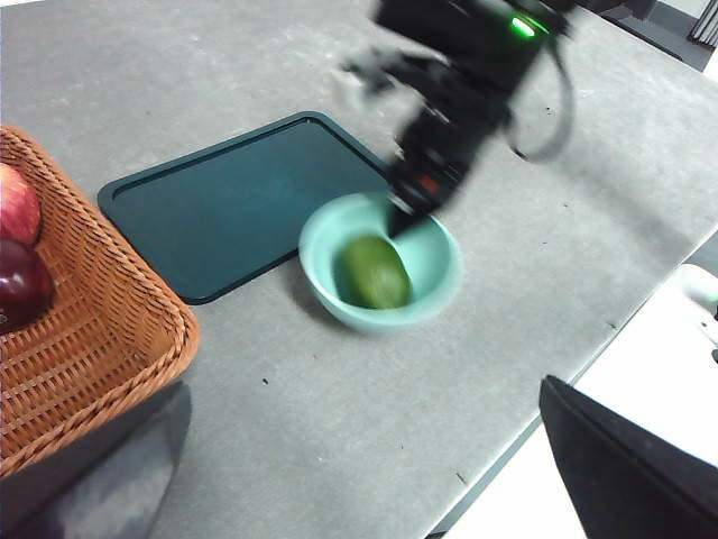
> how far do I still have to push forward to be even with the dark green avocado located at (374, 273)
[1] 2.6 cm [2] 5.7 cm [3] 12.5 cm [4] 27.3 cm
4
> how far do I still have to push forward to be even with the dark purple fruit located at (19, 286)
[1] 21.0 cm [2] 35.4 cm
1
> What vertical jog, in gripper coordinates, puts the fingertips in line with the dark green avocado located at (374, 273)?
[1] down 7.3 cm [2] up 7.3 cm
1
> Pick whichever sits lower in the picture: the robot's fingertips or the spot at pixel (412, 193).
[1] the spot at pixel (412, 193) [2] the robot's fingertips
2
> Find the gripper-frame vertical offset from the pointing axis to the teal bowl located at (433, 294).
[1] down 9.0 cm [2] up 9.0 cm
1
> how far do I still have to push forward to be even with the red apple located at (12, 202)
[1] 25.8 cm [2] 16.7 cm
1
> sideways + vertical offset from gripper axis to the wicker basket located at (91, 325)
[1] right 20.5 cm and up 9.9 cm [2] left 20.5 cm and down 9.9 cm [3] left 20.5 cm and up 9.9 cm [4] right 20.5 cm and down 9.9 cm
2
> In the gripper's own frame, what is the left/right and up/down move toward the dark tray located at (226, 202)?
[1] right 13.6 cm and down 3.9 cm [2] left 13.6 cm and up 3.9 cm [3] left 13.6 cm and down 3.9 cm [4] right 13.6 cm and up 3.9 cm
3
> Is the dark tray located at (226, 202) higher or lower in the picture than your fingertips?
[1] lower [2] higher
2
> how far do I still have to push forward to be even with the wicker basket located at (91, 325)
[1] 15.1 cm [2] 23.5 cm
2
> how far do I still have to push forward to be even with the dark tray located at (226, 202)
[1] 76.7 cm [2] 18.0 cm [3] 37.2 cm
3
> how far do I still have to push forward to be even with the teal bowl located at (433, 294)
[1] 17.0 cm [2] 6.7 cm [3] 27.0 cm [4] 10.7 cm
3
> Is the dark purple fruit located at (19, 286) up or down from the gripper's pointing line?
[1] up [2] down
2
